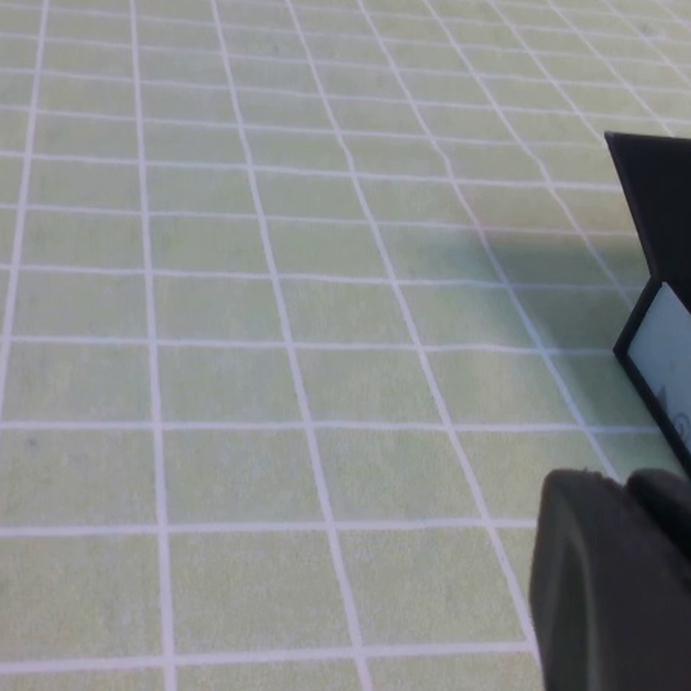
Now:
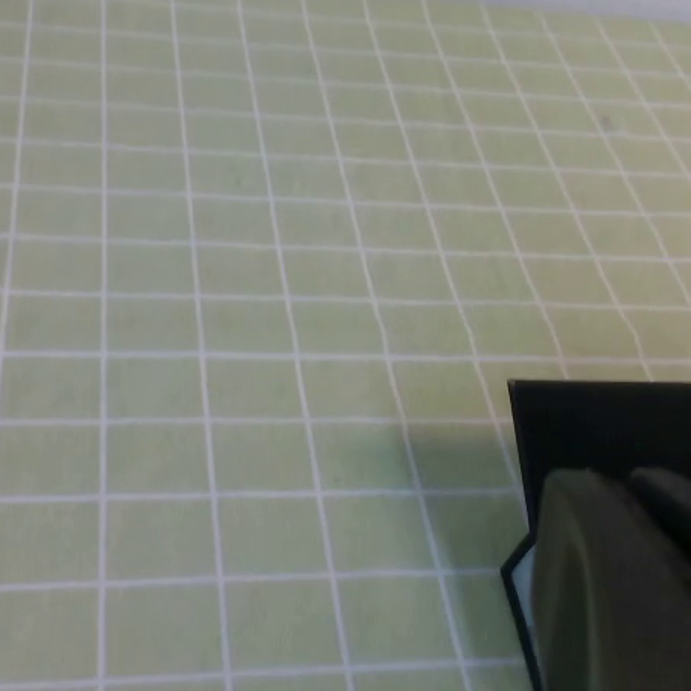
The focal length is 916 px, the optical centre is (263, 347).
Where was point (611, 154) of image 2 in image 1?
[656, 51]
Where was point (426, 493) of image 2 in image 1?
[515, 287]
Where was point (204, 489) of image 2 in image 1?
[263, 271]
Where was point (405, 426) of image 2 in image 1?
[482, 232]
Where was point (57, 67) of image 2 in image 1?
out of view
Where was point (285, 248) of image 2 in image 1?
[331, 97]
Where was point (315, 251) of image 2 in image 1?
[364, 100]
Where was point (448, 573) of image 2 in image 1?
[552, 351]
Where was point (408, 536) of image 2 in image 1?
[501, 319]
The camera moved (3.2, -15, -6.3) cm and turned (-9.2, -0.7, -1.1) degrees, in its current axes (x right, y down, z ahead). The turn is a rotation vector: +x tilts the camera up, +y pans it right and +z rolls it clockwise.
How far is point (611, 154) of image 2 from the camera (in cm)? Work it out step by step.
In image 1: (656, 51)
Lens distortion: small
Without the rotation = (656, 51) rotated by (9.2, 0.7, 1.1) degrees = (704, -116)
Shift in y = -116 - 154 = -270 px
Pixels from centre = -116 - 347 = -463 px
Depth = (focal length * move down - pixels from centre * move ahead) / shift = (916 * (-15) - (-463) * (-6.3)) / (-270) = (-13740 - 2916.9) / (-270) = -16656.9 / (-270) = 61.7 cm
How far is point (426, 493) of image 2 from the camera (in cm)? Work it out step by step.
In image 1: (515, 287)
Lens distortion: small
Without the rotation = (515, 287) rotated by (9.2, 0.7, 1.1) degrees = (536, 141)
Shift in y = 141 - 493 = -352 px
Pixels from centre = 141 - 347 = -206 px
Depth = (focal length * move down - pixels from centre * move ahead) / shift = (916 * (-15) - (-206) * (-6.3)) / (-352) = (-13740 - 1297.8) / (-352) = -15037.8 / (-352) = 42.7 cm
